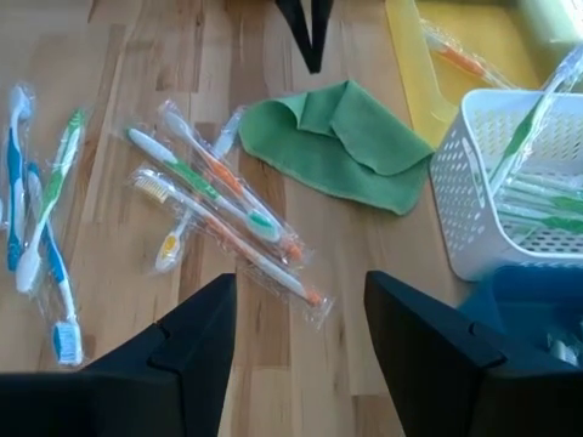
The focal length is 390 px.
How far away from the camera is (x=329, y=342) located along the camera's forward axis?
12.00 inches

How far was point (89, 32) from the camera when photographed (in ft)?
1.375

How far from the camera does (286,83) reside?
0.422m

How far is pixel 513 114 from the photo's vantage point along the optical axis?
1.152ft

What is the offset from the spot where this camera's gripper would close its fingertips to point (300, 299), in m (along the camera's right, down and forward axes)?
(0.002, 0.047, 0.208)

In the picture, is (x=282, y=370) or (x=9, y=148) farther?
(x=9, y=148)

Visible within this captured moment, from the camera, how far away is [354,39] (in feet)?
1.534

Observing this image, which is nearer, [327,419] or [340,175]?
[327,419]

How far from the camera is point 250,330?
30.0 cm

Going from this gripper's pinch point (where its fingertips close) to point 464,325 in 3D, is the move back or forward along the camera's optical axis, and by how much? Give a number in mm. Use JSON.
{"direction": "back", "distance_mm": 36}

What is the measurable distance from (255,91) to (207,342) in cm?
37.5

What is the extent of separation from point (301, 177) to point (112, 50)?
0.825 ft

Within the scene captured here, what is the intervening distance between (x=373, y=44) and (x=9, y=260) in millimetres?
432

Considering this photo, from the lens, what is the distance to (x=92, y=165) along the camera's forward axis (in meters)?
0.345

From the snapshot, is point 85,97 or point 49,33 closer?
point 85,97

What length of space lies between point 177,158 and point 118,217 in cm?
7.6

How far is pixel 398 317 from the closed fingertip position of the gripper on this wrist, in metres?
0.031

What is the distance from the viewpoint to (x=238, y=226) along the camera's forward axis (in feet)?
1.104

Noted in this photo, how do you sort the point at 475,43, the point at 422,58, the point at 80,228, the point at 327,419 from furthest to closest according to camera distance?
the point at 475,43 > the point at 422,58 > the point at 80,228 > the point at 327,419

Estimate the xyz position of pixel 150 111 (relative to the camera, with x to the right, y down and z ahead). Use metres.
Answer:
(-0.140, -0.106, 0.381)

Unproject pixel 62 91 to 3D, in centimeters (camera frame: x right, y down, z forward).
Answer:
(-22.9, -12.7, 37.8)

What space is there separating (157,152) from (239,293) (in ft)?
0.498

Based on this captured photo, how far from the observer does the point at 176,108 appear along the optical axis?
0.387m

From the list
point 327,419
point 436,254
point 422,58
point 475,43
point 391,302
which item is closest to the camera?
point 391,302

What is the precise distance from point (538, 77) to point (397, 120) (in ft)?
0.673

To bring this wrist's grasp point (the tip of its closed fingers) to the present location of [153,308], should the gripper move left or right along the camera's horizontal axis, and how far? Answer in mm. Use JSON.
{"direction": "left", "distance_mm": 111}

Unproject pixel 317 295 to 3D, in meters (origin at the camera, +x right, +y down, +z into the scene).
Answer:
(0.021, 0.062, 0.320)
